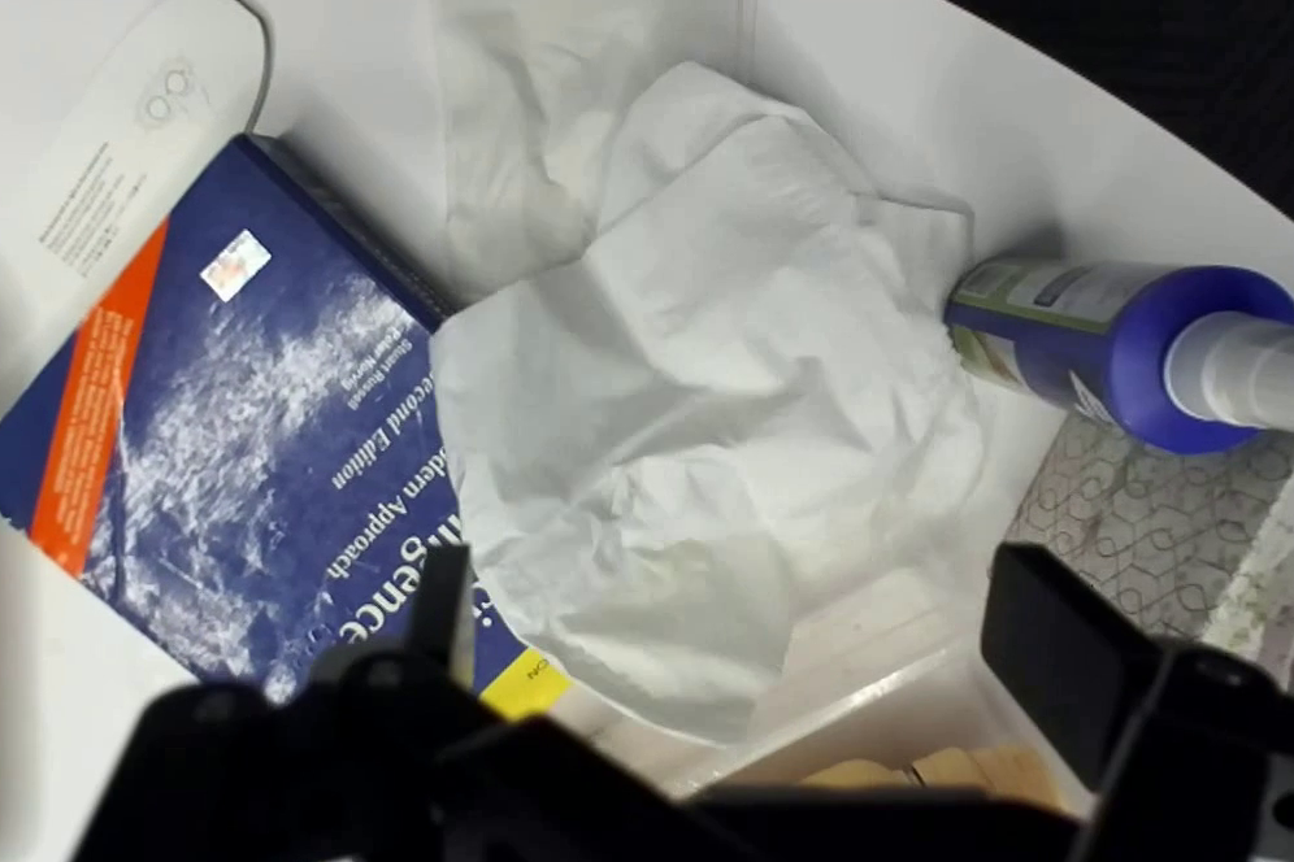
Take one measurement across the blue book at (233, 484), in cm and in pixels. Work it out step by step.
Real size ≈ 18.0 cm
Edges: (125, 618), (407, 271)
Size in the image = √((407 - 125)² + (618 - 271)²) = 447 px
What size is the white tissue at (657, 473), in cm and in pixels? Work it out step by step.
Real size ≈ 21.8 cm
Edges: (519, 635), (890, 201)
Size in the image = √((890 - 519)² + (635 - 201)²) = 571 px
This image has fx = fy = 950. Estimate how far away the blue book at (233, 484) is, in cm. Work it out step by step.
Distance = focal length × real size / size in the image = 950 × 18.0 / 447 = 38.3 cm
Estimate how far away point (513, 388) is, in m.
0.339
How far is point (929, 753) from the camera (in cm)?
42.8
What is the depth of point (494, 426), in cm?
33.8
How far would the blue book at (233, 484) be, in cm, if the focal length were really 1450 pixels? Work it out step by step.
Distance = focal length × real size / size in the image = 1450 × 18.0 / 447 = 58.4 cm
